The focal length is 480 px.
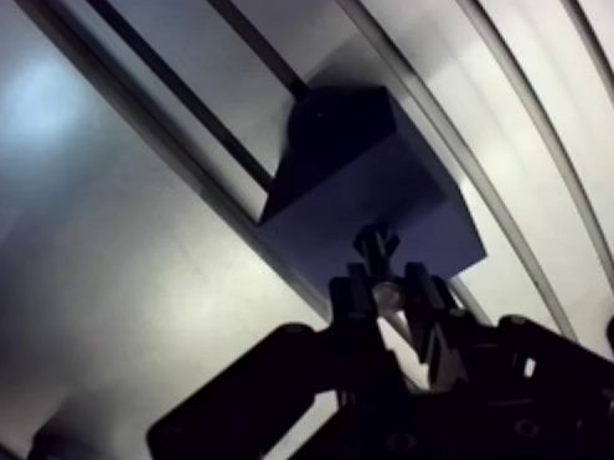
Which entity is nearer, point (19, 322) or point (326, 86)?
point (326, 86)

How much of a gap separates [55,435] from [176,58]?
17.15 inches

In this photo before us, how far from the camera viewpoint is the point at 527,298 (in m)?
0.301

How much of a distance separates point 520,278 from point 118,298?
0.909 ft

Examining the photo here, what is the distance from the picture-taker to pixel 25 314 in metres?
0.337

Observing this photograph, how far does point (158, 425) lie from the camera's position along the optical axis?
0.092 m

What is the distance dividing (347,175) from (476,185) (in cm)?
11.5

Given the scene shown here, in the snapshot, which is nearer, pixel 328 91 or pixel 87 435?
pixel 328 91

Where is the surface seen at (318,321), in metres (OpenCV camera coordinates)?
(0.007, 0.061, 0.315)

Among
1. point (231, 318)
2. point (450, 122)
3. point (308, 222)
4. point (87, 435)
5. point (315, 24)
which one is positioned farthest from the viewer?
point (87, 435)

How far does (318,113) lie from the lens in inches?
9.34

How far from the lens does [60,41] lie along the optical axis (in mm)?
225

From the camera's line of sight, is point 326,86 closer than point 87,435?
Yes

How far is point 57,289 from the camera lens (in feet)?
1.045

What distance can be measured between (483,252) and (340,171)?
0.247 feet

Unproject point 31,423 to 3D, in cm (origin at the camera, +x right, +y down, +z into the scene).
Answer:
(-30.7, 21.6, 43.5)

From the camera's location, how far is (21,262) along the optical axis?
30.8cm

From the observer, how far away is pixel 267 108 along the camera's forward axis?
0.250 m

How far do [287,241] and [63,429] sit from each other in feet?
1.298

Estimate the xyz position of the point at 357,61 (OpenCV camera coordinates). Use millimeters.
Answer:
(26, -86, 233)

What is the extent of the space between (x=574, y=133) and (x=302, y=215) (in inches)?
6.61

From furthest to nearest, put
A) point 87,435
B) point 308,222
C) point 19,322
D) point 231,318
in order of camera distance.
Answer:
point 87,435 > point 19,322 > point 231,318 > point 308,222

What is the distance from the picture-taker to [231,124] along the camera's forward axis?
0.255 meters
